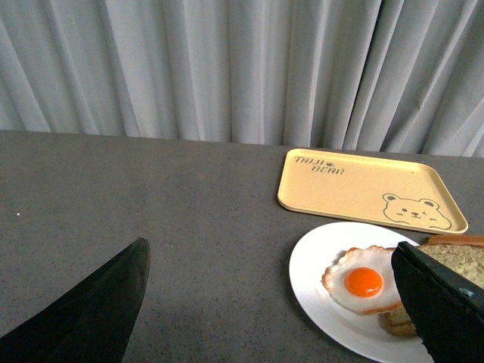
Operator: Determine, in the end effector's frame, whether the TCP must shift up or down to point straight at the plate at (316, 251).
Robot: down
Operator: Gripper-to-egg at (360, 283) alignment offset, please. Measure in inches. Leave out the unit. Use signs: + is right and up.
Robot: +5.2, -8.2
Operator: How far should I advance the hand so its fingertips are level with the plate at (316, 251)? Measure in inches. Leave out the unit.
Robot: 9.2
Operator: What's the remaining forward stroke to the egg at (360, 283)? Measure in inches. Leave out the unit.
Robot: 6.8
